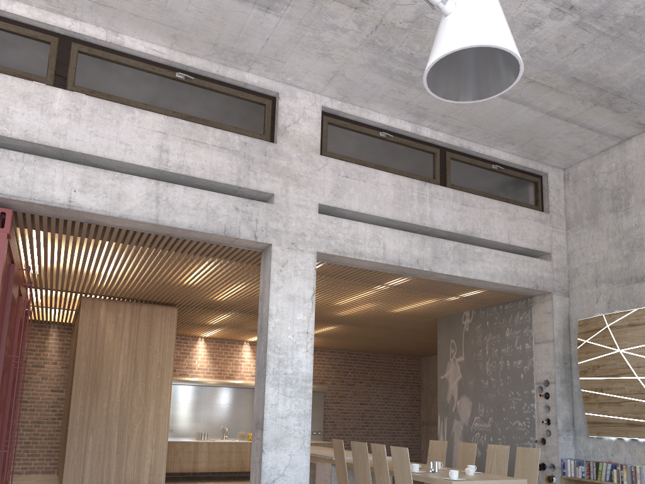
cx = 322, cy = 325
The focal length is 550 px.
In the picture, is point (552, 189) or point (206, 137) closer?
point (206, 137)

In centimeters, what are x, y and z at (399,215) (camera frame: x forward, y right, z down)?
(663, 92, -131)

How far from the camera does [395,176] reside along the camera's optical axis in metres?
6.68

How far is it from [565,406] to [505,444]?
111 centimetres

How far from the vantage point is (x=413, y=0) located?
4.90 metres

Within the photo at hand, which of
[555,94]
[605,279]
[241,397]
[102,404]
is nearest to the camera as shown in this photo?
[555,94]

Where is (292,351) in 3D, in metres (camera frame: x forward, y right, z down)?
(5.78, -0.31, 0.28)

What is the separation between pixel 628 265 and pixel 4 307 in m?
7.25

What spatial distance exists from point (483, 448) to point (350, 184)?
182 inches

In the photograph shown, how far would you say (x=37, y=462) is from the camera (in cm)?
1149

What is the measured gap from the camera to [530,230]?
758cm

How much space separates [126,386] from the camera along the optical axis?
28.6ft

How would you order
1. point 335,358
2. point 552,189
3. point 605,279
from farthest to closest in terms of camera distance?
point 335,358 → point 552,189 → point 605,279

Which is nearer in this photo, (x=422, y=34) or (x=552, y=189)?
(x=422, y=34)

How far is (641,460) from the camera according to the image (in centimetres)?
657

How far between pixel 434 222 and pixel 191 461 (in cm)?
774

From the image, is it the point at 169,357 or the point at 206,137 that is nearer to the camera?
the point at 206,137

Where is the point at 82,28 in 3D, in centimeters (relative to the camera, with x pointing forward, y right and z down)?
(527, -229, -283)

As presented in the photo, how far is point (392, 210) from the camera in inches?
260

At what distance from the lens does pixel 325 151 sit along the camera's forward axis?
20.9 feet

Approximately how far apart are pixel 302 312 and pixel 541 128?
12.9ft

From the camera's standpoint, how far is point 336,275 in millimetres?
7071

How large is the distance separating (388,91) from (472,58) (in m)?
4.11
